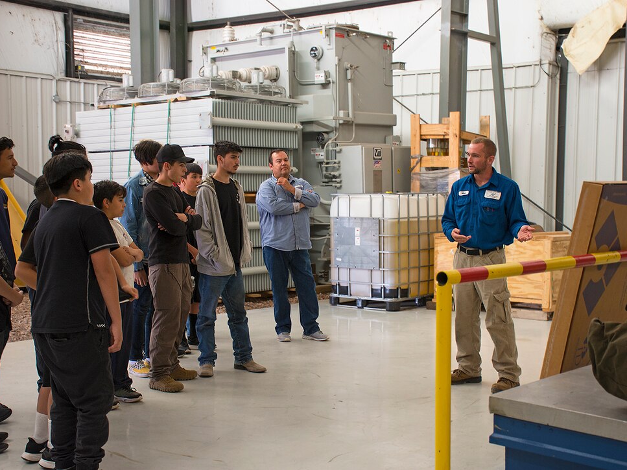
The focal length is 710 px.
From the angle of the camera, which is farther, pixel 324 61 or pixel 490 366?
pixel 324 61

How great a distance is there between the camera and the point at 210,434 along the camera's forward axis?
470 cm

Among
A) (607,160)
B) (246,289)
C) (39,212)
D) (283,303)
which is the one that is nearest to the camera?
(39,212)

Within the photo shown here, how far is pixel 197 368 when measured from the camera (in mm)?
6453

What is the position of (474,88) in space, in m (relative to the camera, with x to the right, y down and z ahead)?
(3.09, -2.81, 13.65)

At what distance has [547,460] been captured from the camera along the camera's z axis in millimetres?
2643

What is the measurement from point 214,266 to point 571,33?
29.4 ft

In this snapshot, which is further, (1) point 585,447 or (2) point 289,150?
(2) point 289,150

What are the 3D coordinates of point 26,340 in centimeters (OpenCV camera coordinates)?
(-307, 113, 757)

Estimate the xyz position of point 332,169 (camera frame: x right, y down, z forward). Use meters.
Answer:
(0.28, -0.99, 10.72)

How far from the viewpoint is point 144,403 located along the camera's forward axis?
211 inches

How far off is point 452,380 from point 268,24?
11.4 metres

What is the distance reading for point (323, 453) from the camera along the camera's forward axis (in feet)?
14.3

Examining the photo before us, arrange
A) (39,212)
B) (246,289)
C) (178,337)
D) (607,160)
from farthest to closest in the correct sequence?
1. (607,160)
2. (246,289)
3. (178,337)
4. (39,212)

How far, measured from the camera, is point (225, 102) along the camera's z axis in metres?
9.36

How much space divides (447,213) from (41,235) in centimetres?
338

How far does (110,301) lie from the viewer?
142 inches

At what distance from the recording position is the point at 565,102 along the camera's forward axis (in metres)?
12.9

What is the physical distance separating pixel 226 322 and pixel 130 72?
8397mm

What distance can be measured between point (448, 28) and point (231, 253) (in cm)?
609

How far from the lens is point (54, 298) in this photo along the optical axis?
11.4ft

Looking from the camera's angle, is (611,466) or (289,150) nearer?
(611,466)

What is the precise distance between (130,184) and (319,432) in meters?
2.64
